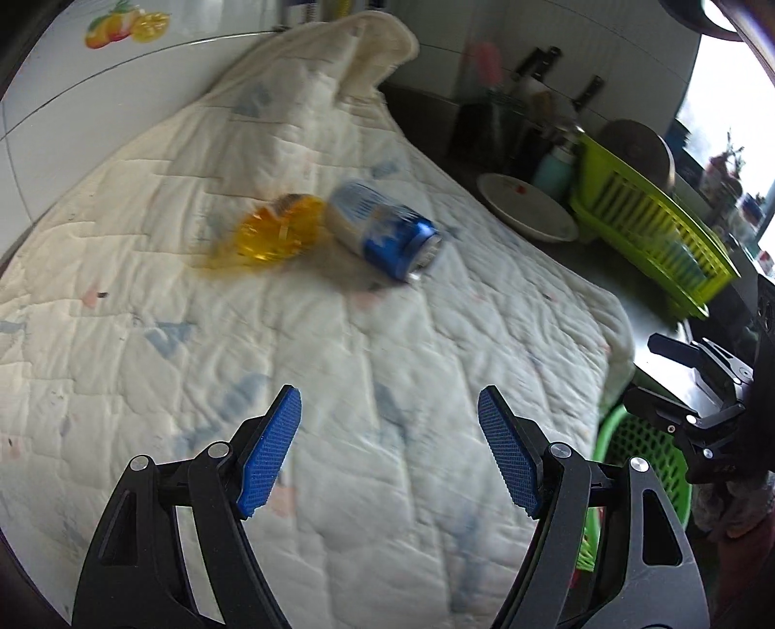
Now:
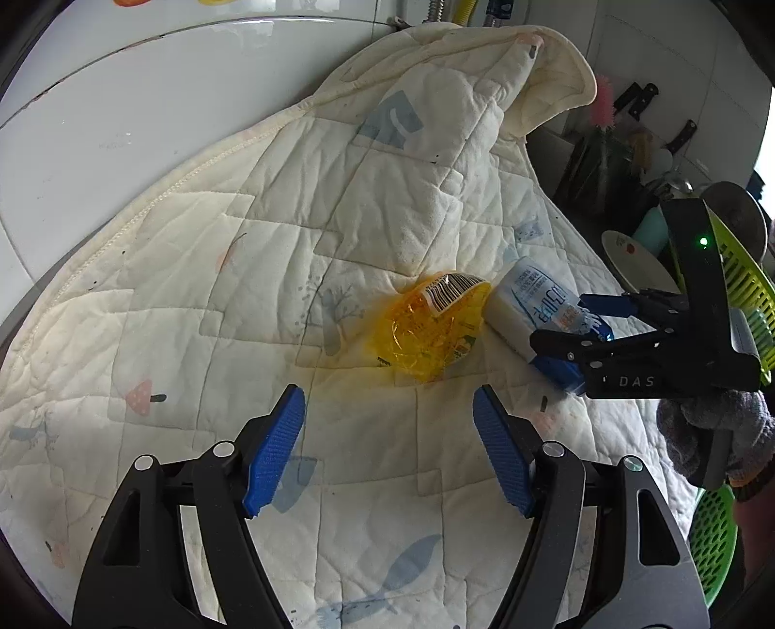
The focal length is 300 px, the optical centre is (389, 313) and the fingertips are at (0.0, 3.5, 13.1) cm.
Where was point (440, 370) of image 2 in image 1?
[288, 264]
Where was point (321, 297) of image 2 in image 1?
[209, 220]
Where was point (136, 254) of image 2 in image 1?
[99, 197]
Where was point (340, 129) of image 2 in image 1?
[223, 112]
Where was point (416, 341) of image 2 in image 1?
[265, 241]
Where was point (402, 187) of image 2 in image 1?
[255, 141]
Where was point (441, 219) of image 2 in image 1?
[283, 158]
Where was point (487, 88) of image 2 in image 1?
[316, 65]
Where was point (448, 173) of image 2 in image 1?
[286, 127]
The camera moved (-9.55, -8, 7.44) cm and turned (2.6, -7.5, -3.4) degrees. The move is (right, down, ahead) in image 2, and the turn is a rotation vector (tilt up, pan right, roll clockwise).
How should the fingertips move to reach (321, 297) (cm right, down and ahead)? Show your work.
Match in image 1: (209, 220)
Lens distortion: too large to triangulate
Estimated depth ≈ 20.4 cm
Right of the camera = (x − centre x) × depth ÷ focal length = (321 − 389) × 20.4 ÷ 300 = -4.6 cm
Down from the camera = (y − centre y) × depth ÷ focal length = (297 − 313) × 20.4 ÷ 300 = -1.1 cm
From the fingertips = (right, down, depth) − fingertips = (-4.6, -1.1, 20.4) − (0.0, 3.5, 13.1) = (-4.6, -4.6, 7.3) cm
Between the fingers? no
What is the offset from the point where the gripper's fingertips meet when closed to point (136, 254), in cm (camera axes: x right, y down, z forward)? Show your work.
Match in image 1: (99, 197)
Lens distortion: too large to triangulate
Estimated depth ≈ 12.5 cm
Right of the camera ≈ -14.7 cm
Down from the camera ≈ -3.4 cm
From the fingertips = (right, down, depth) − fingertips = (-14.7, -3.4, 12.5) − (0.0, 3.5, 13.1) = (-14.7, -6.9, -0.6) cm
Between the fingers? no
